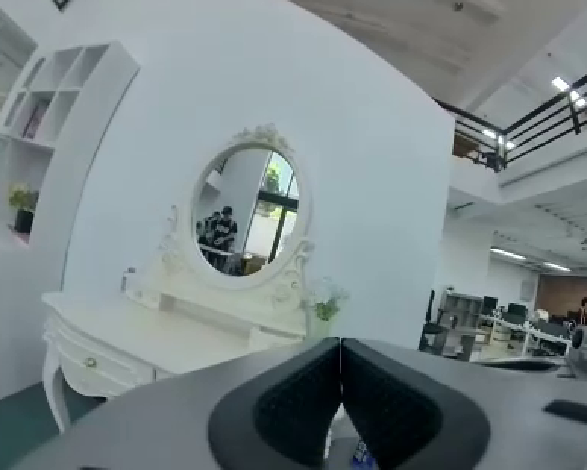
(1) camera to pixel column 346, row 18 distance pls
Solution: ~328 centimeters.
(2) What's the camera's distance to pixel column 176, row 159?
Solution: ~102 centimeters.
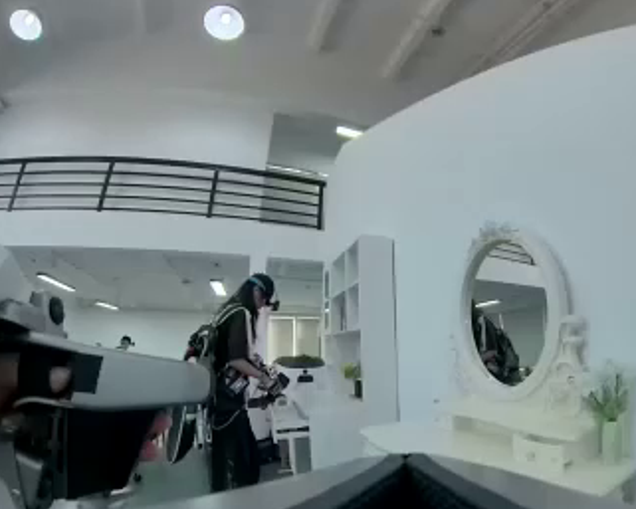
(3) camera to pixel column 547, row 466 distance pls
Solution: ~49 centimeters.
(4) What's the camera's distance to pixel column 409, row 218?
Solution: ~186 centimeters.
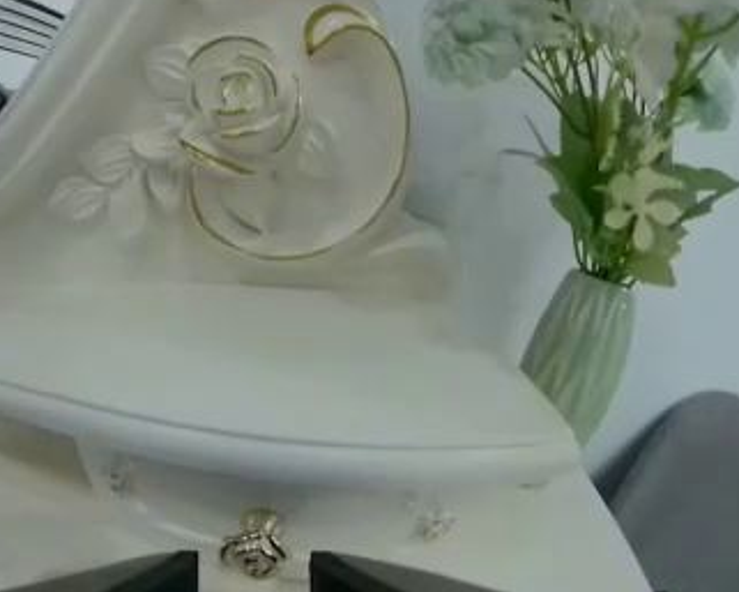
(5) camera to pixel column 530, row 360 distance pls
Solution: ~19 centimeters.
(6) What's the camera's distance to pixel column 118, row 448?
Solution: ~7 centimeters.
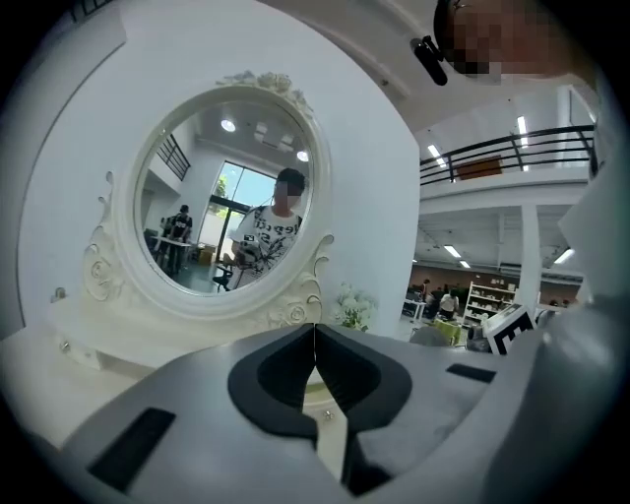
(7) camera to pixel column 366, row 311 distance pls
Solution: ~34 centimeters.
(8) What's the camera's distance to pixel column 393, row 230?
Solution: ~63 centimeters.
